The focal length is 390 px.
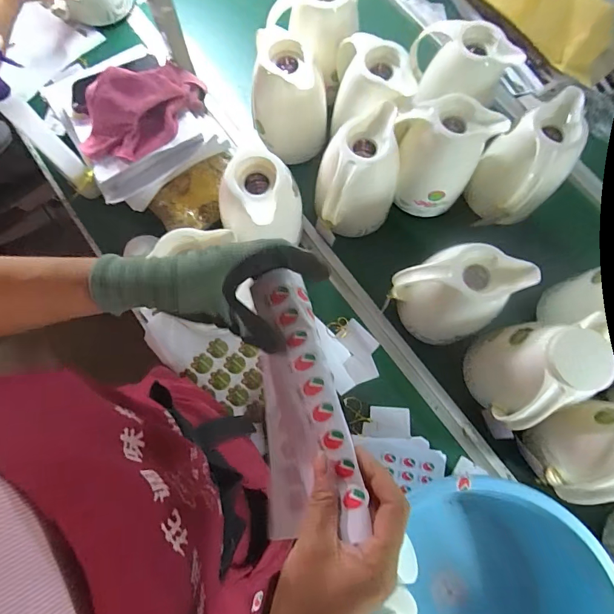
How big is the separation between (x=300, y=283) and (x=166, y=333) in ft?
1.409

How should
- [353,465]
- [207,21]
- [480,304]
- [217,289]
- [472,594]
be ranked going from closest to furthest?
[353,465] → [217,289] → [480,304] → [472,594] → [207,21]

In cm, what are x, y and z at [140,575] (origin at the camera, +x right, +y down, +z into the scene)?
(-10.1, 16.3, 23.5)

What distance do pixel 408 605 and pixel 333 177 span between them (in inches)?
25.34

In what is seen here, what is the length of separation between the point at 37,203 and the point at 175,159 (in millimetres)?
697

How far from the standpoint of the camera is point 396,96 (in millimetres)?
637

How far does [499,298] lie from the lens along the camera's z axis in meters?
0.537

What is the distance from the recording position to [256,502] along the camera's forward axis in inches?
18.72

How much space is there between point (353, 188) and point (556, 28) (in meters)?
0.570

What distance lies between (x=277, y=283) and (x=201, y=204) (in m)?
0.430

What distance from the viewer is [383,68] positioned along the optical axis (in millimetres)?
667

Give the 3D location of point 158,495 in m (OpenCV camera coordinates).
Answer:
(-0.106, 0.134, 0.276)

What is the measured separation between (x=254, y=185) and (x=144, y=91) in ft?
0.761

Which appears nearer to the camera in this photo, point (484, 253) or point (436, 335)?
point (484, 253)

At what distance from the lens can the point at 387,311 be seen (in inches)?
29.23

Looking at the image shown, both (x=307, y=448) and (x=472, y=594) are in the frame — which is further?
(x=472, y=594)

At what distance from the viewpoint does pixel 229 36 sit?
1.111 meters

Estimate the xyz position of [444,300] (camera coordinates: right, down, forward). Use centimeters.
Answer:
(20.5, -0.9, 57.5)

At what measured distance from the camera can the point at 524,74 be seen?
832 millimetres

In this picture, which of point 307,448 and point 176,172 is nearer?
point 307,448

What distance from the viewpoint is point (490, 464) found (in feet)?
2.168

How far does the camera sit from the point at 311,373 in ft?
1.059

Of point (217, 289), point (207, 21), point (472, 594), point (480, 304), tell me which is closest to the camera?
point (217, 289)
